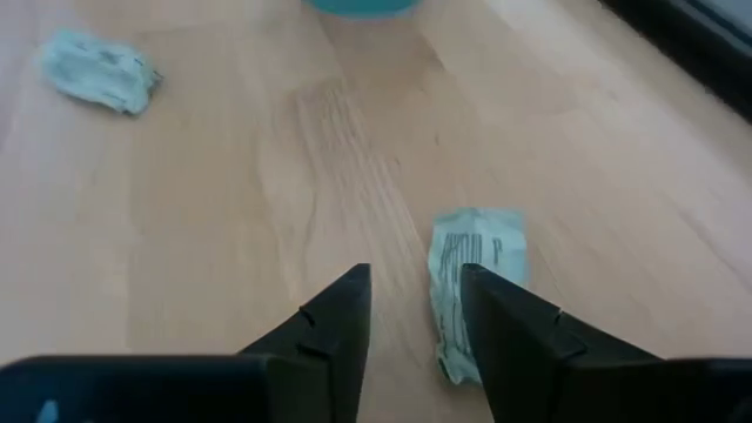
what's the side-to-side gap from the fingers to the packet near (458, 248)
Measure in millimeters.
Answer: Best guess: 16 mm right.
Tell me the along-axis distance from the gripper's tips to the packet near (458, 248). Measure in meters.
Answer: Approx. 0.018 m.
